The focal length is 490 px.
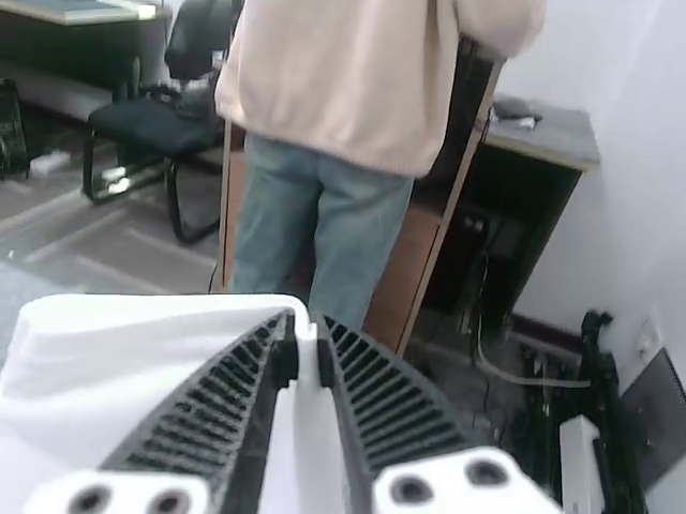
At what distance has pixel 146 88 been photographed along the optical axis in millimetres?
1896

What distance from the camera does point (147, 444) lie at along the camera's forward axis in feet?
0.282

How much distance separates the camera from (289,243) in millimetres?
1016

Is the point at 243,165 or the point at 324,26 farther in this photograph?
the point at 243,165

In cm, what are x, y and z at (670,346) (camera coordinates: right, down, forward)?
(92.2, 26.3, 135.1)

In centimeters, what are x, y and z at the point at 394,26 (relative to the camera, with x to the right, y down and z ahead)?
(8.2, -32.1, 69.6)

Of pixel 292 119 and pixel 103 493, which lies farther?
pixel 292 119

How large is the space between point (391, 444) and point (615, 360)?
186.8 centimetres

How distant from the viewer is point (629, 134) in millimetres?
1452

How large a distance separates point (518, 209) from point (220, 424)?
5.099 ft

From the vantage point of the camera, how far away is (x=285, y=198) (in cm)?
94.1

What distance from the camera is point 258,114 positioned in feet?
2.675

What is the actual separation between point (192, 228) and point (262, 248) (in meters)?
0.995

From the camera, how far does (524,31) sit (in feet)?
2.348

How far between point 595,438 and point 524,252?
1.897 ft

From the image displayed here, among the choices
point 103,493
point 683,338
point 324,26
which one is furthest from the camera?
point 683,338

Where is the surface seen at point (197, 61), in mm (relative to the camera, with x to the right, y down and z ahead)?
(-535, -729, 1875)

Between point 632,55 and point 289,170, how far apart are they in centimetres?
114.0

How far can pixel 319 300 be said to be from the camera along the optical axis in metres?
1.027

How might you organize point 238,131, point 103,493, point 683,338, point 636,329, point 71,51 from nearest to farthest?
point 103,493
point 238,131
point 683,338
point 636,329
point 71,51

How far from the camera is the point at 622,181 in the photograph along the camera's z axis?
1.504 m

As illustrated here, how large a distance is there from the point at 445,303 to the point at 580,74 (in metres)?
0.856

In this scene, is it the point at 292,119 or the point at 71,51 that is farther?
the point at 71,51
